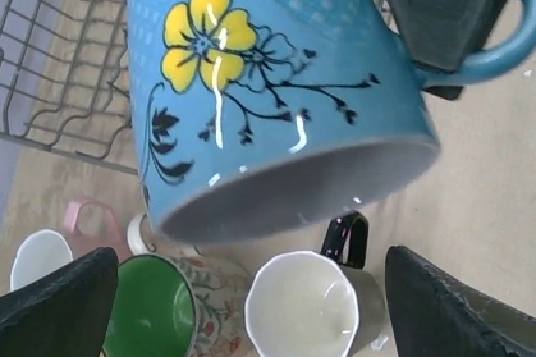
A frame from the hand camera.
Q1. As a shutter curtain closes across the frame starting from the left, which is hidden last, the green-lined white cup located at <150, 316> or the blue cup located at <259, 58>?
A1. the blue cup

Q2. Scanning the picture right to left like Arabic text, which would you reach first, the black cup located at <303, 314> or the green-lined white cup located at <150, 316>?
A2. the black cup

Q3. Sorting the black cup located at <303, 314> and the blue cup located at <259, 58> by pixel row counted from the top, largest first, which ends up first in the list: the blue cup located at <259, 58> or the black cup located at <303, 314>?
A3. the black cup

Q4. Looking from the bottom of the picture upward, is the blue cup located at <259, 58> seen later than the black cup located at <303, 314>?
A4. yes

